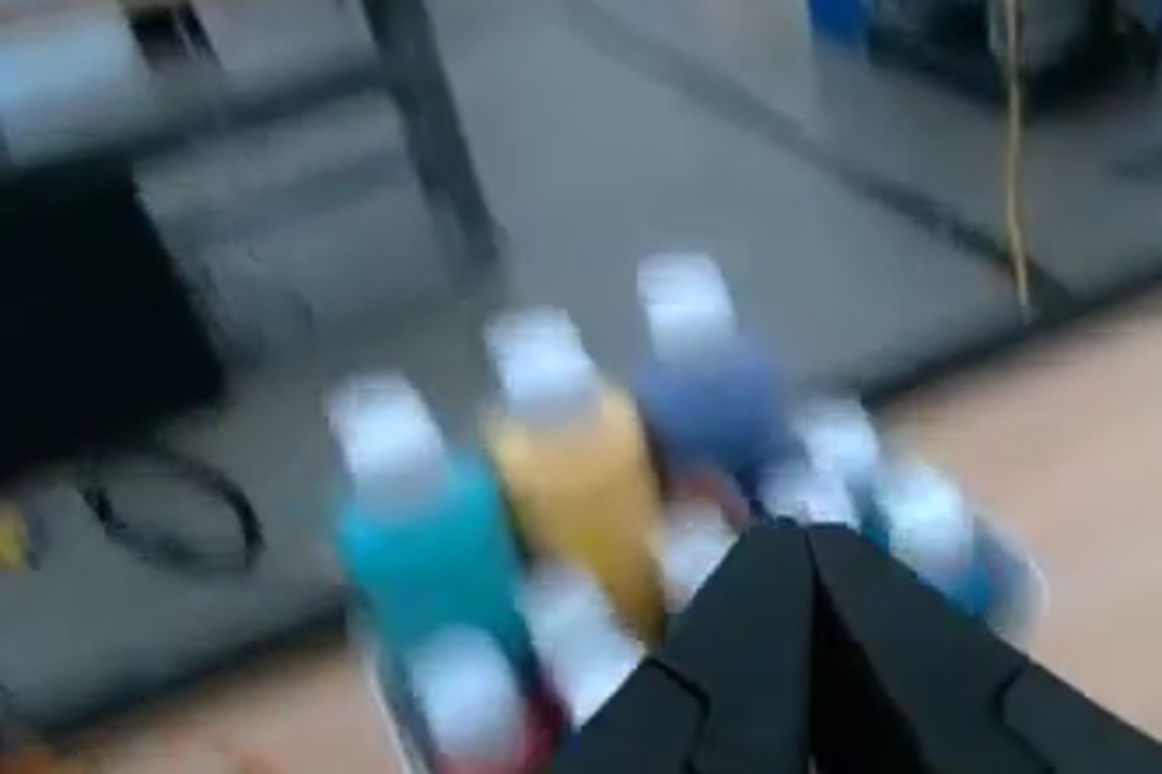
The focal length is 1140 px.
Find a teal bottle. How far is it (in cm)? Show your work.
Location: (425, 534)
Edge pixels: (410, 386), (436, 633)
Apparent size = sqrt((436 - 410)^2 + (633 - 386)^2) = 248 px
Actual size ≈ 7.3 cm
Depth = focal length * actual size / apparent size = 1140 * 7.3 / 248 = 33.6 cm
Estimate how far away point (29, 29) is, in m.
2.250
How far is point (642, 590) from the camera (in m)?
0.364
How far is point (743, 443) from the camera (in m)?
0.363
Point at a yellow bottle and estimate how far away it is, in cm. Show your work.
Location: (572, 460)
Edge pixels: (510, 501), (646, 455)
Apparent size = sqrt((646 - 510)^2 + (501 - 455)^2) = 144 px
Actual size ≈ 4.3 cm
Depth = focal length * actual size / apparent size = 1140 * 4.3 / 144 = 34.0 cm
